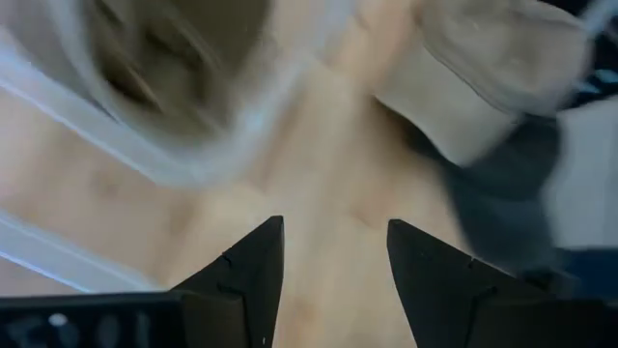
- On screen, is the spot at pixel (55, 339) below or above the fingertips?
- In the photo, the spot at pixel (55, 339) is below the fingertips.
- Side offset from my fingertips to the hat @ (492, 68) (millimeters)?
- About 167 mm to the right.
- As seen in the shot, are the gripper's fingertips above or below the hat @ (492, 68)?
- The gripper's fingertips appear below the hat @ (492, 68) in the shot.
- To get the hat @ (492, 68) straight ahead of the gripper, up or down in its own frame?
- Go up.
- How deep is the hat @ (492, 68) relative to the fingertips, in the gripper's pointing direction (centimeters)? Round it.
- Around 23 cm to go.
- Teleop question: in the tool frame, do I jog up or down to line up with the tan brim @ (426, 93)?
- Go up.
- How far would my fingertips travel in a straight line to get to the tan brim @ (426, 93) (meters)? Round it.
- About 0.26 m from the tan brim @ (426, 93).
